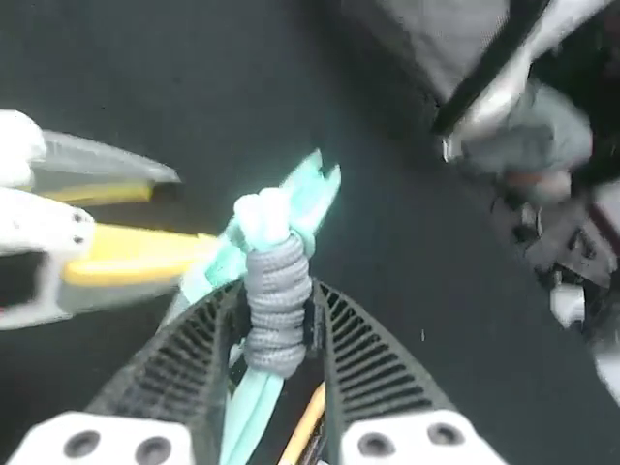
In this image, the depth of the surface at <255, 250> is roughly 126 mm.
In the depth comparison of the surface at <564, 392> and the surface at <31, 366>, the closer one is the surface at <31, 366>.
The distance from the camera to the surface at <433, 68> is 697 mm.
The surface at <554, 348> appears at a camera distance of 475 mm.
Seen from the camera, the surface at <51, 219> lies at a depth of 143 mm.
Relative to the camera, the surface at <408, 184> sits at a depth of 488 mm.
